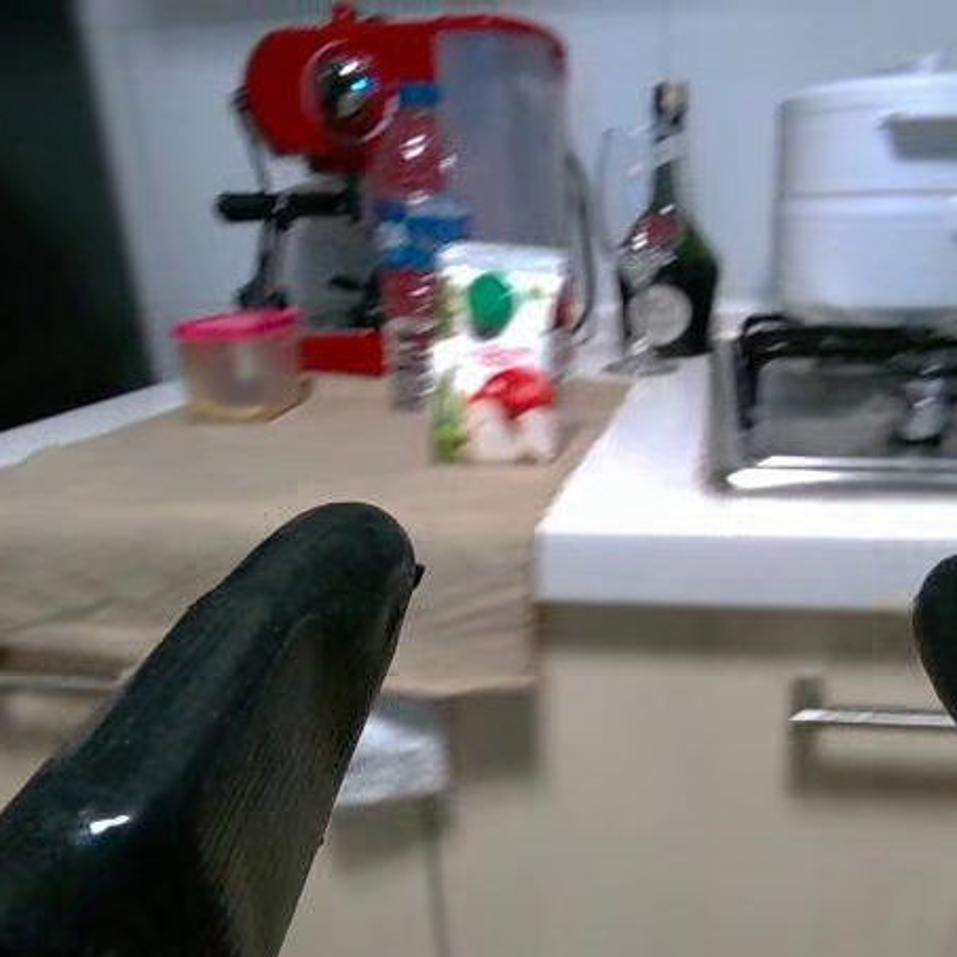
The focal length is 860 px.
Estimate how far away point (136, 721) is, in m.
0.061
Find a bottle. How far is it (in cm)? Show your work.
Pixel: (417, 216)
Edges: (376, 249), (458, 239)
Size in pixels = √((458 − 376)² + (249 − 239)²) = 83 px
Actual size ≈ 5.4 cm
Distance = focal length × actual size ÷ size in pixels = 860 × 5.4 ÷ 83 = 56.0 cm
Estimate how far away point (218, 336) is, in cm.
56.5
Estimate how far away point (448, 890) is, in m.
0.460
